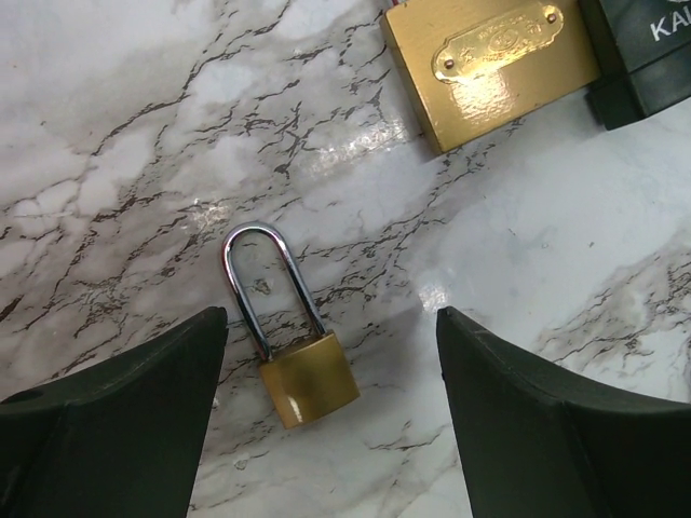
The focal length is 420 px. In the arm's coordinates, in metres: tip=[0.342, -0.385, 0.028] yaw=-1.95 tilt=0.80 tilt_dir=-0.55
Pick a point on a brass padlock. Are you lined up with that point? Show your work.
Brass padlock: pixel (308, 377)
Spot straight below the gripper: (326, 311)
Offset right in the image ≈ -0.008 m
Offset up in the image ≈ -0.021 m
Image right, in the arm's axes = (cos(yaw), sin(yaw)) = (cos(-1.95), sin(-1.95)) = (-0.370, -0.929)
Image up, in the arm's axes = (-sin(yaw), cos(yaw)) = (0.929, -0.370)
Move = offset right × image right + offset up × image up = -0.008 × (-0.370, -0.929) + (-0.021) × (0.929, -0.370) = (-0.017, 0.015) m
New position = tip + move = (0.342, -0.385) + (-0.017, 0.015) = (0.325, -0.370) m
Length of the move = √((-0.017)² + 0.015²) = 0.023 m
Lined up (within 0.02 m)? 0.023 ≥ 0.02, so no
